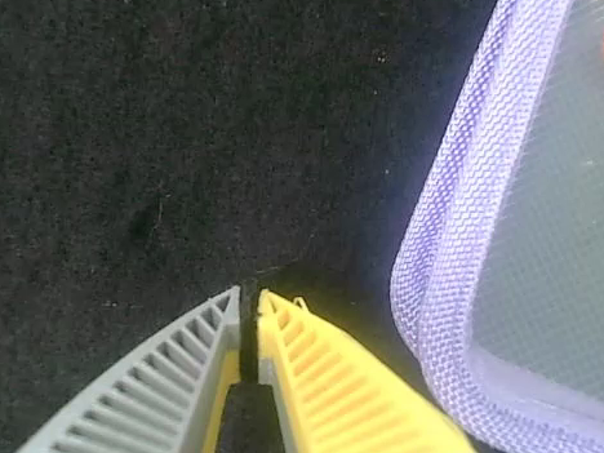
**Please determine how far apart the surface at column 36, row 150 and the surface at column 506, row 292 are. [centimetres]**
About 11.7 centimetres

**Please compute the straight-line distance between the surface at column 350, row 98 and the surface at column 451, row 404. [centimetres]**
About 7.3 centimetres

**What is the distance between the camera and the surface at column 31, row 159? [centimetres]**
About 14.4 centimetres

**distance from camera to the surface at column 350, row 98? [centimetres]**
About 13.9 centimetres

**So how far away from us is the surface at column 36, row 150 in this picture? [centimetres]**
About 14.4 centimetres

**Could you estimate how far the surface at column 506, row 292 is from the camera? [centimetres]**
About 13.6 centimetres

